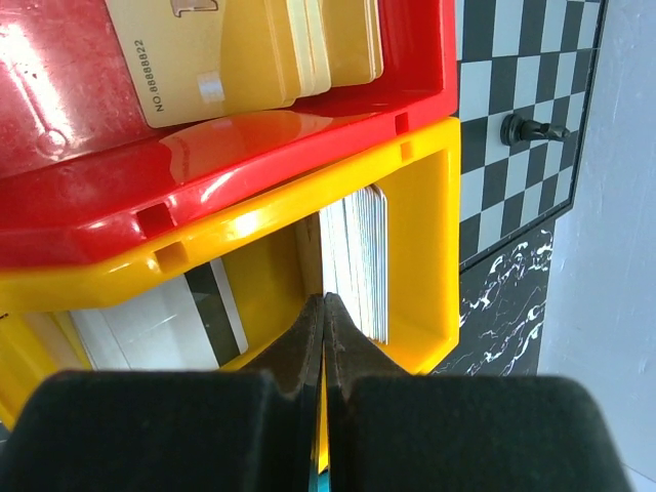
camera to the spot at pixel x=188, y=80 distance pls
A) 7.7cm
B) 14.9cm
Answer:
B) 14.9cm
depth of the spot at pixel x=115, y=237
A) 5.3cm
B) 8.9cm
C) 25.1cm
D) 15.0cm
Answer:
B) 8.9cm
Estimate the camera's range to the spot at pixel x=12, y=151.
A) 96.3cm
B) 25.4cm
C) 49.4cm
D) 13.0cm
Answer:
D) 13.0cm
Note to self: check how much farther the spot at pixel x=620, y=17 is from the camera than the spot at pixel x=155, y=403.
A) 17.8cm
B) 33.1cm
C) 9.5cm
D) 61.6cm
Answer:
B) 33.1cm
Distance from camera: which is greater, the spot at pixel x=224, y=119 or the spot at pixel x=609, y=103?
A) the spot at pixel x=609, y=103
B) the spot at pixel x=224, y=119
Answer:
A) the spot at pixel x=609, y=103
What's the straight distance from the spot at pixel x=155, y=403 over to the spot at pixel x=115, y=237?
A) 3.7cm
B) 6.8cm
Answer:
B) 6.8cm
